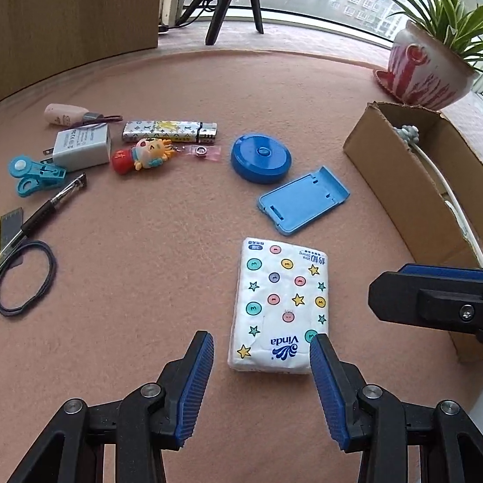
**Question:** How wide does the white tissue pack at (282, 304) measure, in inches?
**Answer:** Something like 2.1 inches.

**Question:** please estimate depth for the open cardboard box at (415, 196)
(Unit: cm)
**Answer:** 19.4 centimetres, roughly.

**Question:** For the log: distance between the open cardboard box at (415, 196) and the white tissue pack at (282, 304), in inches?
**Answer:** 5.9 inches or so.

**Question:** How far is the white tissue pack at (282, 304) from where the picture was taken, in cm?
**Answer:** The depth is 14.3 centimetres.

